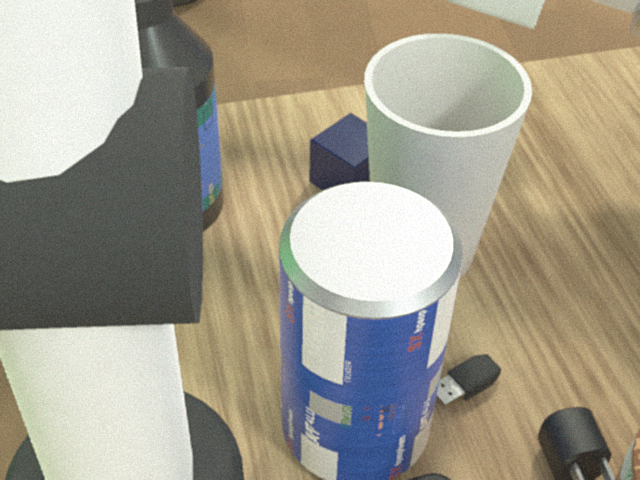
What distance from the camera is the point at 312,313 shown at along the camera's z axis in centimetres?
33.4

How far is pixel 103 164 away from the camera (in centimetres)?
23.2

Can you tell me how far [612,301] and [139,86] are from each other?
0.32 metres

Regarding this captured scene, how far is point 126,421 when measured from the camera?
0.30 metres

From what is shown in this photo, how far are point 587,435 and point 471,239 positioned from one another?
0.11m

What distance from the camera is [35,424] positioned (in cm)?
30.7

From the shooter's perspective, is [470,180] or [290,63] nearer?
[470,180]

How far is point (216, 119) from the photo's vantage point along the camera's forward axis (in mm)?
481

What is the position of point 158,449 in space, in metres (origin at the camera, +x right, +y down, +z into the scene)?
(-0.055, 0.071, 0.326)

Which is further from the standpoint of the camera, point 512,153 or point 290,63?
point 290,63

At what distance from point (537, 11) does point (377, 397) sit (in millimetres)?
211

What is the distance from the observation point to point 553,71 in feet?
2.02

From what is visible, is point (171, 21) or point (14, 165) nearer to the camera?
point (14, 165)

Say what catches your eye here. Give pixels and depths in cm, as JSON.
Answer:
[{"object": "can", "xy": [364, 327], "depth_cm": 32.8}, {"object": "cup", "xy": [450, 102], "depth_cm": 47.1}]

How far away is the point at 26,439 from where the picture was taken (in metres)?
0.39

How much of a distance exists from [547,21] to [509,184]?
0.17 meters

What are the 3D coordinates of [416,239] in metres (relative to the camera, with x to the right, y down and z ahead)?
(0.034, 0.000, 0.344)

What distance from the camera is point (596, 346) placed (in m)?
0.47
